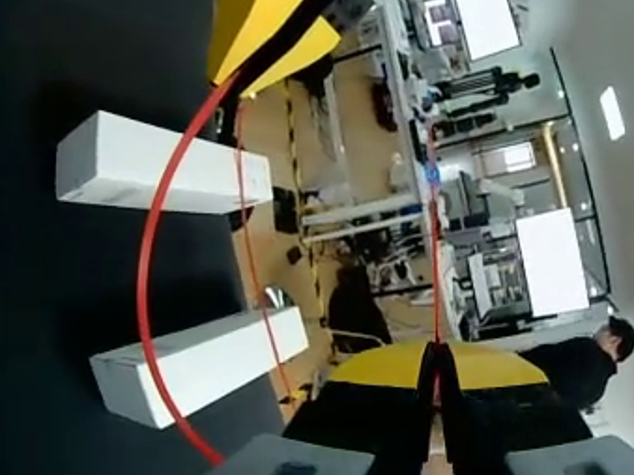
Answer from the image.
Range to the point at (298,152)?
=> ~235.6 cm.
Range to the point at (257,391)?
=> ~58.9 cm.
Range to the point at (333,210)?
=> ~221.0 cm.
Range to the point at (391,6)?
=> ~194.3 cm.
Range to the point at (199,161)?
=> ~43.2 cm.
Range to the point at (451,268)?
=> ~199.7 cm.
